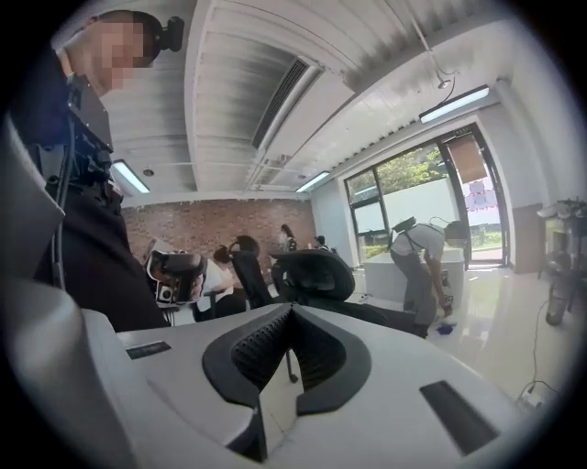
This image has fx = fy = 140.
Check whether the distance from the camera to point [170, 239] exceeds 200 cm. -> Yes
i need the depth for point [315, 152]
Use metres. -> 4.400
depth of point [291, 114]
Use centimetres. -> 215.6
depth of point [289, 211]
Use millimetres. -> 6928
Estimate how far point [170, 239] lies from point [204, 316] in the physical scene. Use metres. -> 3.931
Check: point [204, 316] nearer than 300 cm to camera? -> Yes
